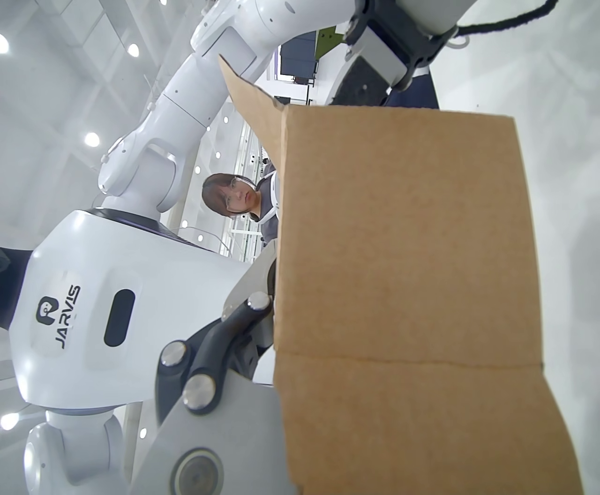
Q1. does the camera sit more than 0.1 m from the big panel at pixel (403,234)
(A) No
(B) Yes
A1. A

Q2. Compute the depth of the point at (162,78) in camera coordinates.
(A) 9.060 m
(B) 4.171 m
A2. B

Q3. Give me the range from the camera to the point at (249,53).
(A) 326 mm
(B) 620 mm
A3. A

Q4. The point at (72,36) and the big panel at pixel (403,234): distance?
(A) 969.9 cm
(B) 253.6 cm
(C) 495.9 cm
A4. C

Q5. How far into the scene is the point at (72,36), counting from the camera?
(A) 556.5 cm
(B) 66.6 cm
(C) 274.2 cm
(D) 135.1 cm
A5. C

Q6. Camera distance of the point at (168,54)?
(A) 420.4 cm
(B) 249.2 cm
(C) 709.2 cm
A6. A

